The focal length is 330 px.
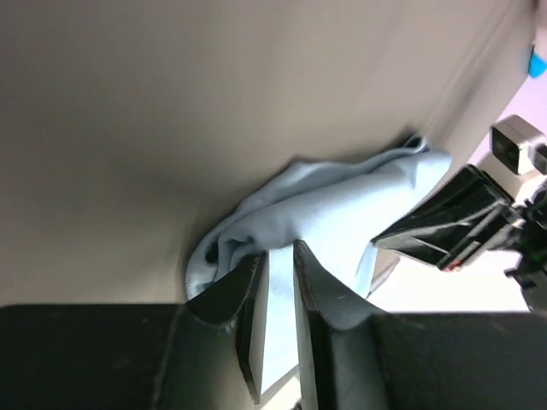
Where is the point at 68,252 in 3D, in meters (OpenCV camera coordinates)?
(-0.059, 0.013, 0.093)

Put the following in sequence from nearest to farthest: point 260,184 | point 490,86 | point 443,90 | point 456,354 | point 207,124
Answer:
point 456,354
point 207,124
point 260,184
point 443,90
point 490,86

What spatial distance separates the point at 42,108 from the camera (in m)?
0.067

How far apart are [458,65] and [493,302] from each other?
77.6 centimetres

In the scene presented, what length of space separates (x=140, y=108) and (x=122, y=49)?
0.015 metres

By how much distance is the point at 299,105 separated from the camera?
0.439 ft

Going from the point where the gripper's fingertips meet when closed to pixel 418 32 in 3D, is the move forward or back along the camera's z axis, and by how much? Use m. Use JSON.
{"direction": "forward", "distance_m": 0.025}

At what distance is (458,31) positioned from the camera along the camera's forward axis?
8.51 inches

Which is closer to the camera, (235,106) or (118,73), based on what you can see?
(118,73)

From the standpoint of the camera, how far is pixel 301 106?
0.442 ft

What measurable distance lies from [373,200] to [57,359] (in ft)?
0.616

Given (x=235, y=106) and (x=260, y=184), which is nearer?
(x=235, y=106)

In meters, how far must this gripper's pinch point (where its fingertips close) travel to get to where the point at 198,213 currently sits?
0.042

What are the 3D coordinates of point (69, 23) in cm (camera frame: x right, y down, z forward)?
(-3.9, -3.4, 6.2)

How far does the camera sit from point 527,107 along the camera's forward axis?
2.286ft

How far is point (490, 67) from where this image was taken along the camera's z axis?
352mm

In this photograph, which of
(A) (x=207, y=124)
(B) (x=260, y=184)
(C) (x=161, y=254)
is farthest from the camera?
(B) (x=260, y=184)

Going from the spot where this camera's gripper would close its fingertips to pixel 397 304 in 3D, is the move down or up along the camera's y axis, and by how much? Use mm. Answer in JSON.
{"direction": "down", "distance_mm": 268}

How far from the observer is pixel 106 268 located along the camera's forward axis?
0.107 m

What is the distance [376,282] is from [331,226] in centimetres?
70.3

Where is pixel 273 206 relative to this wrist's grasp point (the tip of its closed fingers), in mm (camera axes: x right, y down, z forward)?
(-3, -19, 1)

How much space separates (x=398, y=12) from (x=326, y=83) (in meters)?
0.049

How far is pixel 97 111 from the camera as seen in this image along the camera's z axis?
7.5 cm

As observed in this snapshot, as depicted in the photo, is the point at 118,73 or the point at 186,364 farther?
the point at 118,73

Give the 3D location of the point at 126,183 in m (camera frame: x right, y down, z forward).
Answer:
(-0.043, -0.006, 0.093)

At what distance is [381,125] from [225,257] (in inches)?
5.42

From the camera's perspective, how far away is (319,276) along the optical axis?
10.0 cm
